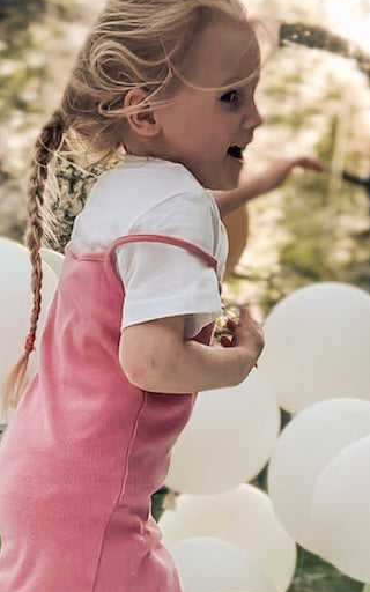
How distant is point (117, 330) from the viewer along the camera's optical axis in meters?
1.56

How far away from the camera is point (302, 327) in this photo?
7.44ft

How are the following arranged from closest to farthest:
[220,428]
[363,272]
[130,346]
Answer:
[130,346]
[220,428]
[363,272]

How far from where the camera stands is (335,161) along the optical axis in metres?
3.95

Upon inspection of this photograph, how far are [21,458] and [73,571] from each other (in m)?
0.15

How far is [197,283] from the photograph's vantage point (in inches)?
58.2

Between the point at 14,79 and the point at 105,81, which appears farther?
the point at 14,79

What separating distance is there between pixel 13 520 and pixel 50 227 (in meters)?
0.41

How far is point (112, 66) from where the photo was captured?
5.30 feet

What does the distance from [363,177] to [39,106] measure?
1.02 meters

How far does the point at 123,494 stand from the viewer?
1.55m

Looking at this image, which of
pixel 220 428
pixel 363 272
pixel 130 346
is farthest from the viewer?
pixel 363 272

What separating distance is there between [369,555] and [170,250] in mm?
599

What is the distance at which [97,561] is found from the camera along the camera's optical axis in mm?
1527

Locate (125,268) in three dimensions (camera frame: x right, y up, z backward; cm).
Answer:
(-7, 3, -151)

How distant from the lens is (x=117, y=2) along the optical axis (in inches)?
65.2

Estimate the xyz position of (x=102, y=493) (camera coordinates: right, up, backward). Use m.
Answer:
(-0.10, -0.23, -1.54)

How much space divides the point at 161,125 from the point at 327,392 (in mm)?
821

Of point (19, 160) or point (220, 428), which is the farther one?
point (19, 160)

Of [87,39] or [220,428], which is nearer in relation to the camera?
[87,39]

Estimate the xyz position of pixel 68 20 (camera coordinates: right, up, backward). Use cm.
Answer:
(-35, 82, -403)

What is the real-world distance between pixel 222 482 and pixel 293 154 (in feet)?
6.68

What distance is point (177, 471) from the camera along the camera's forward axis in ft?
6.70
